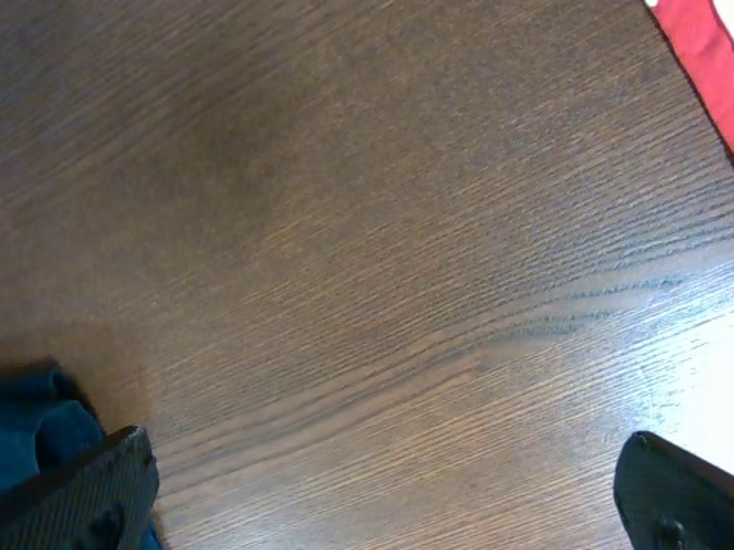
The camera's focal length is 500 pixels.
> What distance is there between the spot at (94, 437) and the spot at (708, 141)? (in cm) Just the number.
34.4
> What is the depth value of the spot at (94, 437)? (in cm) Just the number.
28.1
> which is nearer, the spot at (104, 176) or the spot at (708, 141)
spot at (708, 141)
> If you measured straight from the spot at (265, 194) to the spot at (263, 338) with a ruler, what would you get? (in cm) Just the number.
7.3
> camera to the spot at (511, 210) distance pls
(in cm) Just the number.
22.7
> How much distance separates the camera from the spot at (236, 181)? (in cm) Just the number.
24.8
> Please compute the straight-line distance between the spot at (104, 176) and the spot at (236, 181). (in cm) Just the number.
7.2
